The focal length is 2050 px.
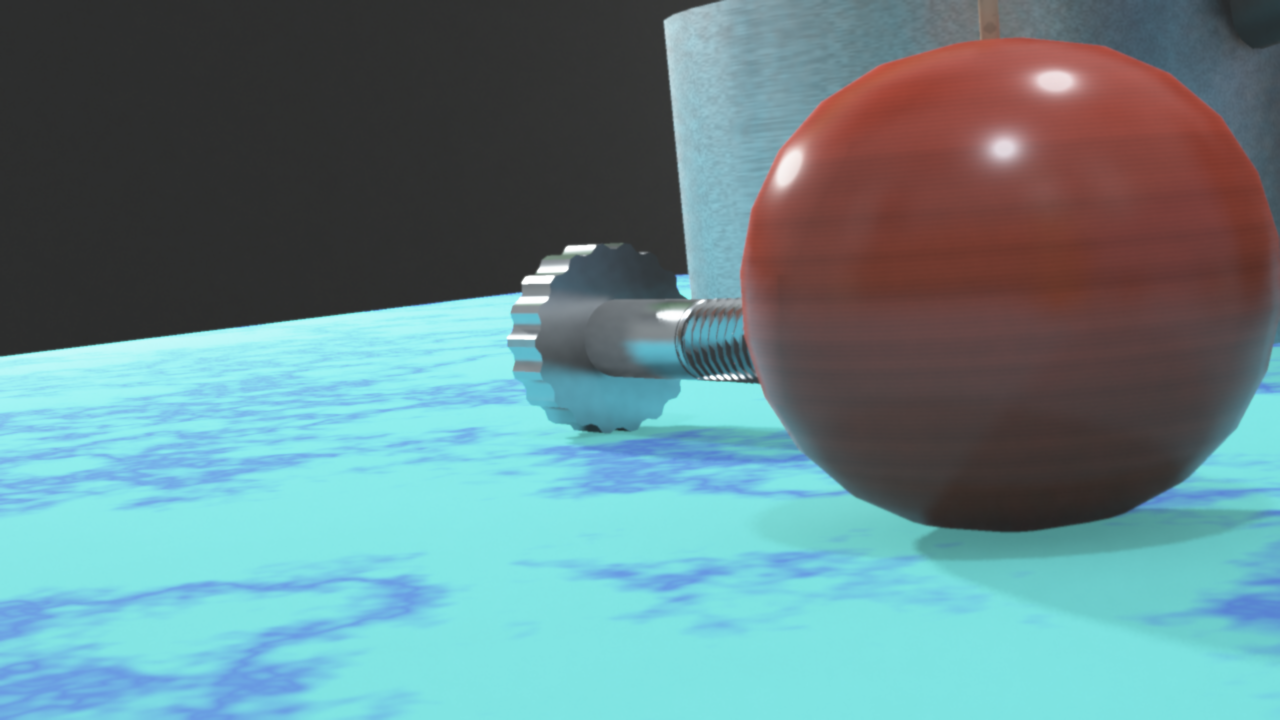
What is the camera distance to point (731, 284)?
1.722 ft

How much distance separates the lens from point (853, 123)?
0.245 metres

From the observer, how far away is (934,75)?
24.4 centimetres

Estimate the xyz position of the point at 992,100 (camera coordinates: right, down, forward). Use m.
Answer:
(0.041, -0.030, 0.237)

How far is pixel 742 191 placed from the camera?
20.28 inches

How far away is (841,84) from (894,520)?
0.755 ft

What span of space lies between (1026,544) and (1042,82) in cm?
5.6

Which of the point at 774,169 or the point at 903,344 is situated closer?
the point at 903,344

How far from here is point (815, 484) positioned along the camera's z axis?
31.8cm

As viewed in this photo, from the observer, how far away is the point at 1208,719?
0.541 ft

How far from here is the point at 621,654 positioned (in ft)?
0.674

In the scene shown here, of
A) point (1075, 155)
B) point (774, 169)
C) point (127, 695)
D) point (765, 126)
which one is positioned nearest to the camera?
point (127, 695)

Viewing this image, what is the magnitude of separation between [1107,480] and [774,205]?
2.04 inches

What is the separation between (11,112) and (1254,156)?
343.3 centimetres

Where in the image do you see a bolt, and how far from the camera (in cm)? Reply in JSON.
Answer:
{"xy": [618, 338], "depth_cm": 39.6}

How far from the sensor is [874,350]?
0.776ft

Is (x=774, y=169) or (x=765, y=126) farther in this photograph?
(x=765, y=126)

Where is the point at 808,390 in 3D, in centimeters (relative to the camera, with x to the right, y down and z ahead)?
(2.0, 0.4, 24.7)
